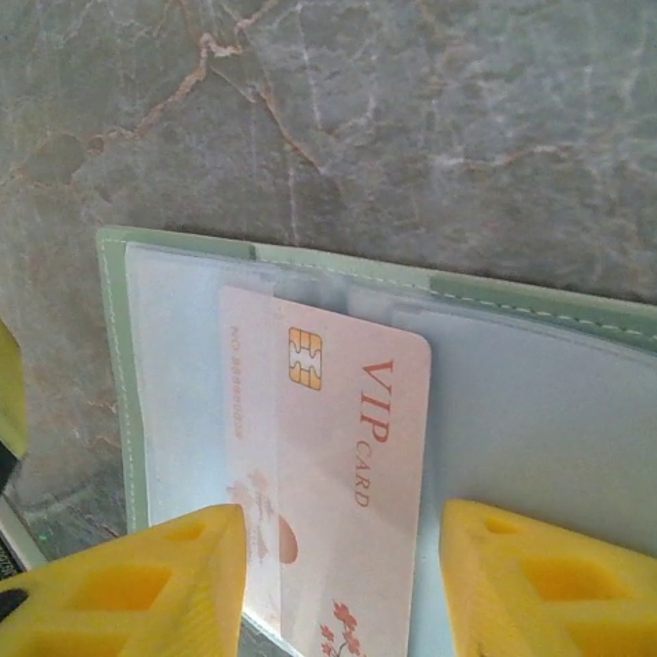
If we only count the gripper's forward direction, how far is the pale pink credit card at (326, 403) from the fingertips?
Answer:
0.019 metres.
